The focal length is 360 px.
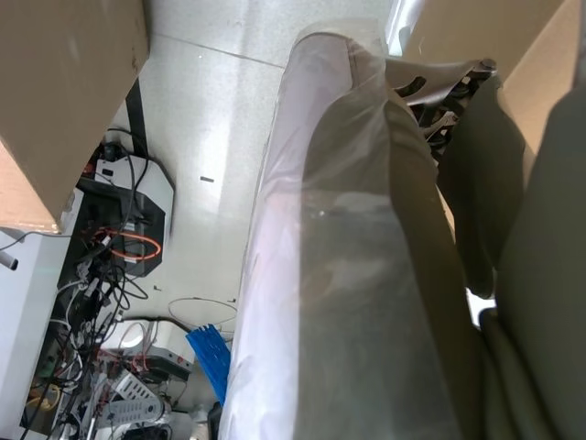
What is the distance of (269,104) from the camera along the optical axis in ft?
2.704

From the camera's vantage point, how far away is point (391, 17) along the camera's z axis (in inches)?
24.60

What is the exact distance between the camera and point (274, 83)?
76.9cm
